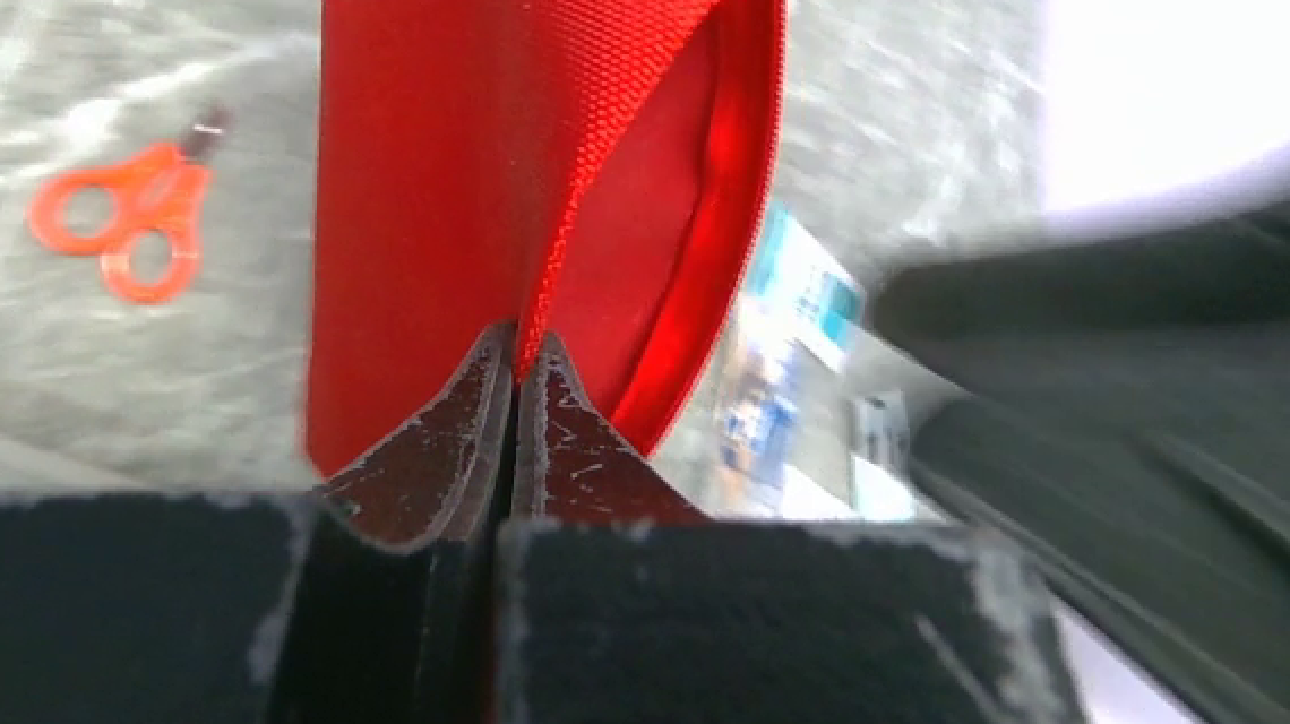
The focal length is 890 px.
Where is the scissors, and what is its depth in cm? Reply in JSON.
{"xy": [155, 191], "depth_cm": 27.9}
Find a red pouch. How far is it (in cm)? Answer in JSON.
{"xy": [553, 102], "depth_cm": 11.8}
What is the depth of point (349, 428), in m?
0.188
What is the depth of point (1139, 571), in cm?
11.9
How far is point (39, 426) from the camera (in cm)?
25.5
